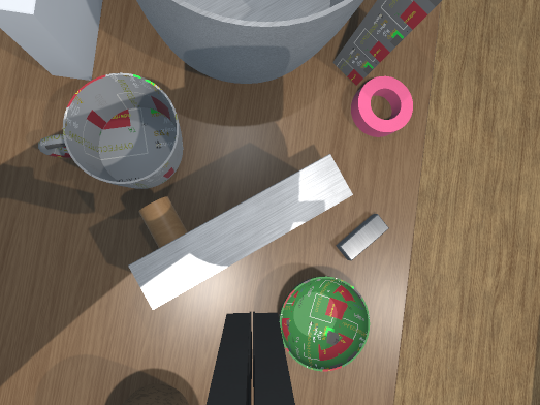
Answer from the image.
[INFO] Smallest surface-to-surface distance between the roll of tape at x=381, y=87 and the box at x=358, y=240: 8 cm
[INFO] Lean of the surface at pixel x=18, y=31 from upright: 0 deg
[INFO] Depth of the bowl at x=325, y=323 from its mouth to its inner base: 3 cm
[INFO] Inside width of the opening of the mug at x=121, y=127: 8 cm
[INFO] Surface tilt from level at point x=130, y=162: 0 deg
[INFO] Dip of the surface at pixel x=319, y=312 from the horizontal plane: 0 deg
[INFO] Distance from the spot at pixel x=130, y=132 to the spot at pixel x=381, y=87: 25 cm
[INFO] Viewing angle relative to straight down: 9 deg
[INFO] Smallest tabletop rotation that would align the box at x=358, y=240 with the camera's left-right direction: 39 deg
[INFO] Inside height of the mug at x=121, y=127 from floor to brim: 7 cm
